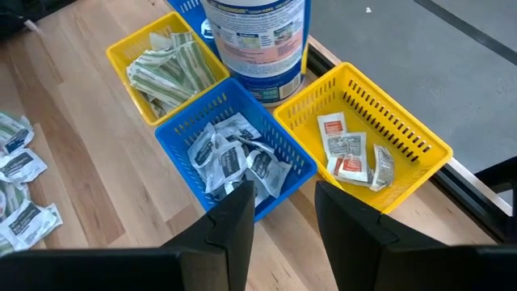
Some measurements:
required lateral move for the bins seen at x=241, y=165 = left
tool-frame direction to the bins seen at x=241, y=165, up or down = down
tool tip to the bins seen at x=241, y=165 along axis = 15.2 cm
